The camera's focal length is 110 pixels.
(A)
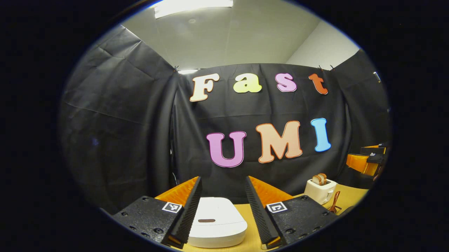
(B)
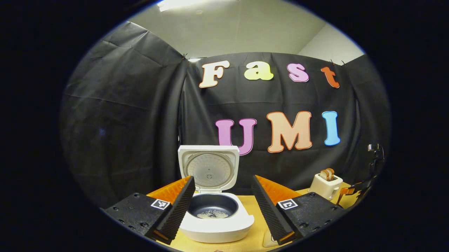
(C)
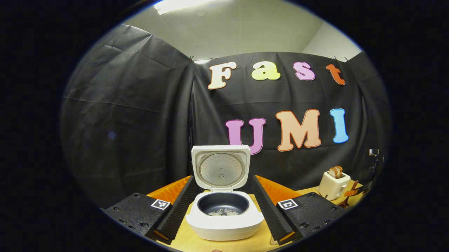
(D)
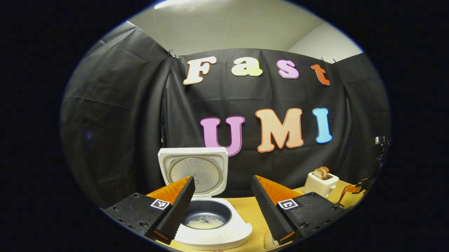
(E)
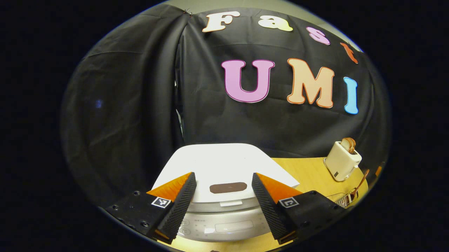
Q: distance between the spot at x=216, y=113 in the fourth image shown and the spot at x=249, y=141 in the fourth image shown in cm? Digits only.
30.4
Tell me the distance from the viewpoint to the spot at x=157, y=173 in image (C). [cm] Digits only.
52.2
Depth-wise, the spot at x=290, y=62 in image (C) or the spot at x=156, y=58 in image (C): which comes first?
spot at x=156, y=58 in image (C)
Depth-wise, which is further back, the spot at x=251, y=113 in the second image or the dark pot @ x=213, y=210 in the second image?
spot at x=251, y=113 in the second image
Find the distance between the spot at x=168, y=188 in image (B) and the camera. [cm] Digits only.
10.1
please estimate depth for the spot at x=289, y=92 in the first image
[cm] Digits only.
73.4
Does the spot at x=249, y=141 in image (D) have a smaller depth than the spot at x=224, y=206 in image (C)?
nope
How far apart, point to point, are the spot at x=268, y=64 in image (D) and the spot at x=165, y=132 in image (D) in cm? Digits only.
94.8
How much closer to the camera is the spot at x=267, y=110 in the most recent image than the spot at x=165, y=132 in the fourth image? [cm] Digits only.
13.8
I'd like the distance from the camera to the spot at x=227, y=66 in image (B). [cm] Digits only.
84.8
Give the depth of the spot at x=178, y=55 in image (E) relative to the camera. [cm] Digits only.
52.5
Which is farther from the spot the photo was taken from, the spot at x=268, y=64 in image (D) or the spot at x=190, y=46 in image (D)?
spot at x=190, y=46 in image (D)
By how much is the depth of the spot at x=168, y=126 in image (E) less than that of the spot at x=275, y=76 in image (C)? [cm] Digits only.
9.4
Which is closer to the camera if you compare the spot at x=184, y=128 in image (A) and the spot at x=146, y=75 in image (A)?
spot at x=146, y=75 in image (A)
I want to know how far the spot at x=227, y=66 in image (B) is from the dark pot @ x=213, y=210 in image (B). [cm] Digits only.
114.9
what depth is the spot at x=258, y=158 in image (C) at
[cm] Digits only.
72.5
